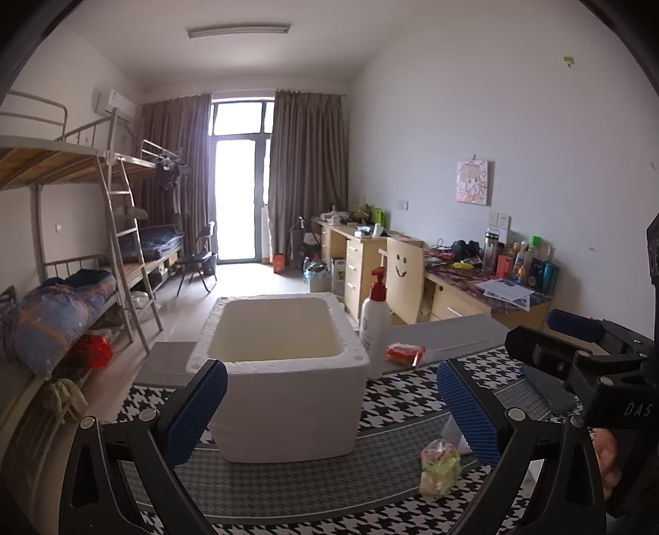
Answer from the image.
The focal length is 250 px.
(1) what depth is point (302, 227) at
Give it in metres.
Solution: 3.321 metres
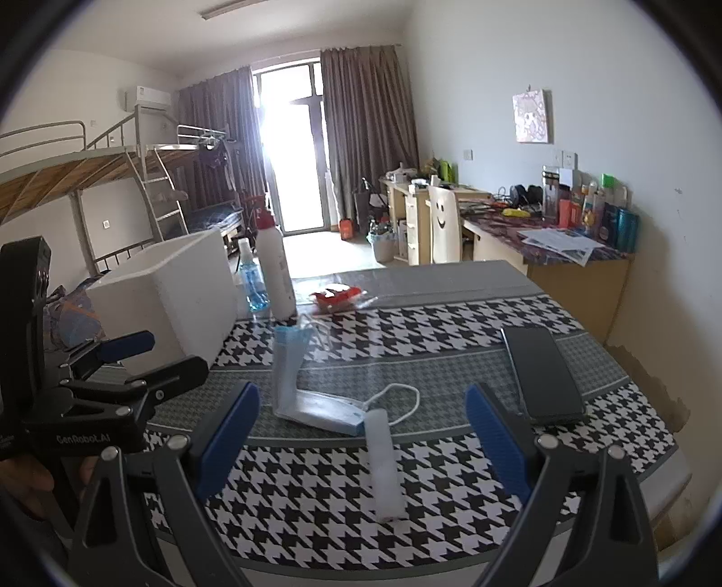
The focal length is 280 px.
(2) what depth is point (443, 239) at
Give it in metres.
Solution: 1.193 metres
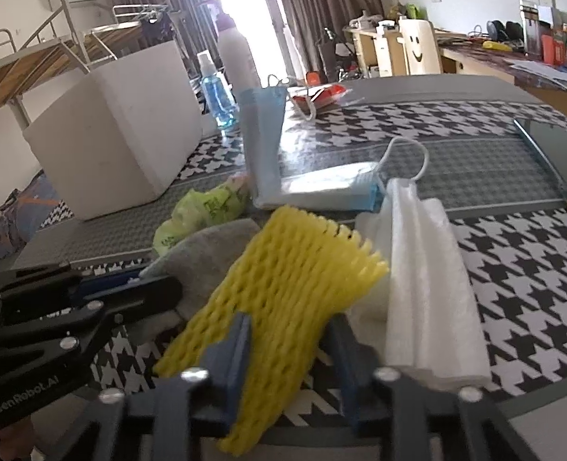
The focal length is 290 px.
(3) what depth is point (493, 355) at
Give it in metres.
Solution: 0.096 metres
